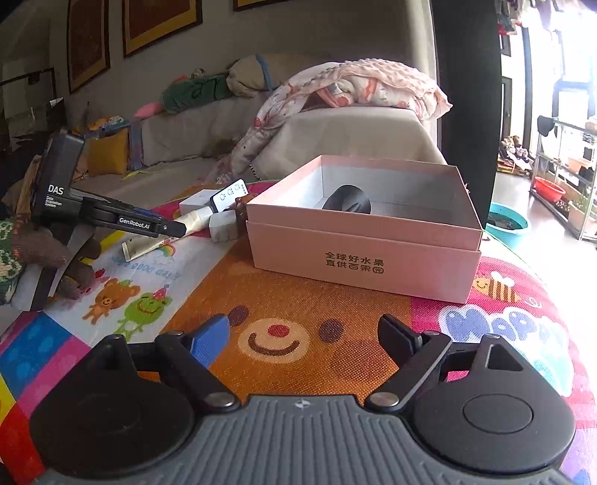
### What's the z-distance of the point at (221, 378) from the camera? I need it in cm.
16.4cm

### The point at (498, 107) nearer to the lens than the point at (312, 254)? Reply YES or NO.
NO

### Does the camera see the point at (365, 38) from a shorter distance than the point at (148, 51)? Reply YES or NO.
YES

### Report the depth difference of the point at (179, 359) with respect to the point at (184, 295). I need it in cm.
-17.2cm

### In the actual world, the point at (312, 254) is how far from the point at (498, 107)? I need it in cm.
99.0cm

